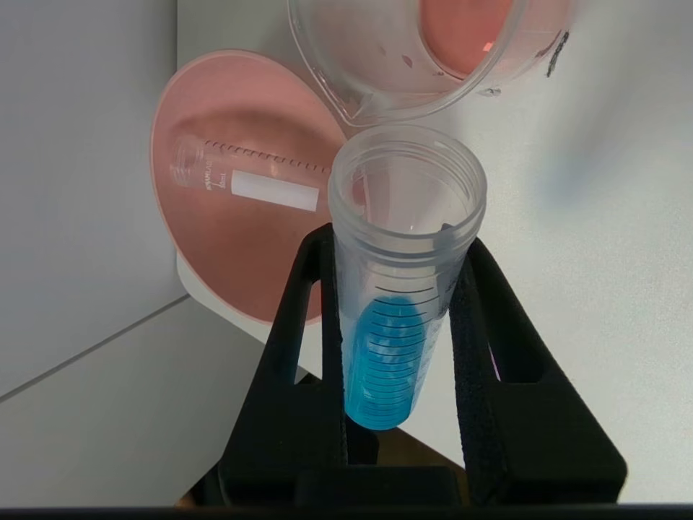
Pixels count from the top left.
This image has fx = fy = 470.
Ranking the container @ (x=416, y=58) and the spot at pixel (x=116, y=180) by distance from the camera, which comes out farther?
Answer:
That's the spot at pixel (x=116, y=180).
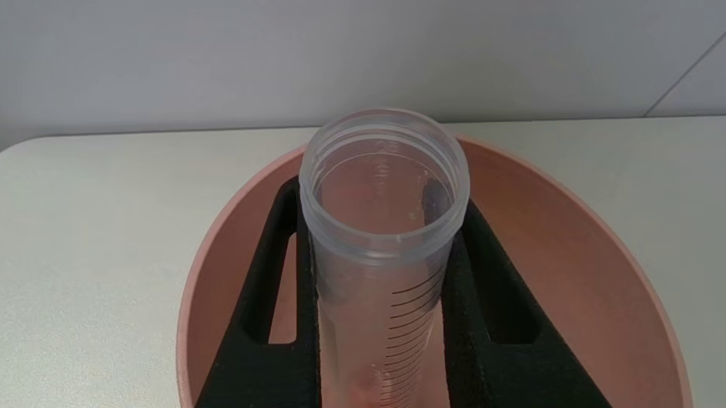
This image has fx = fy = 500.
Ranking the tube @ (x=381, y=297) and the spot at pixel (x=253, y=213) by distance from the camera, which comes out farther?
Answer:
That's the spot at pixel (x=253, y=213).
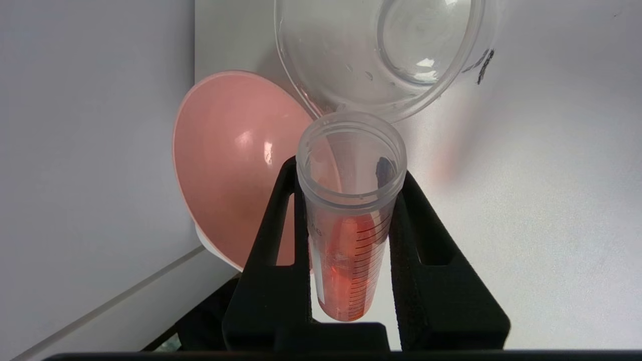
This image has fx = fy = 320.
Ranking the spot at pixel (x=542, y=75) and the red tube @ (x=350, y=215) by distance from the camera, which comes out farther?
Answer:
That's the spot at pixel (x=542, y=75).
